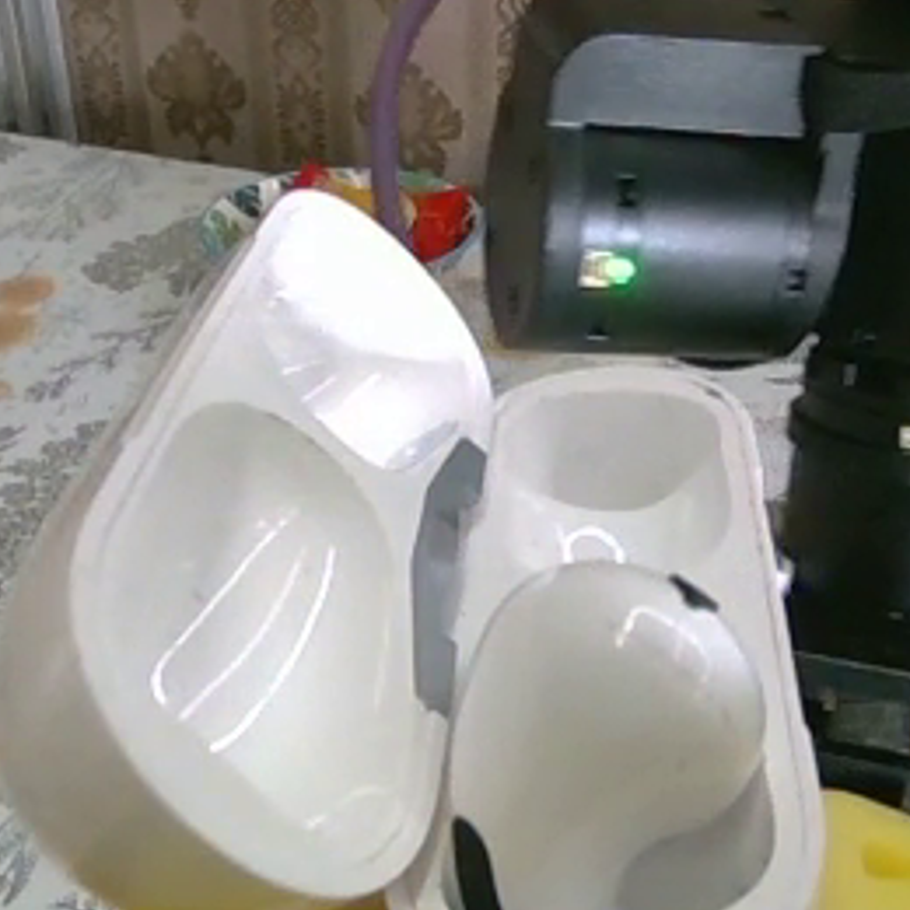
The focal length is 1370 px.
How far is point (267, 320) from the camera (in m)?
0.083
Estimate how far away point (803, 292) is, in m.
0.258
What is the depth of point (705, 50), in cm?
24.1
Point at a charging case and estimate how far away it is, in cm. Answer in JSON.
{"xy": [250, 617], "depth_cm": 6.7}
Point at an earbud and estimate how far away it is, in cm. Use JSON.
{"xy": [614, 705], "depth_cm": 6.3}
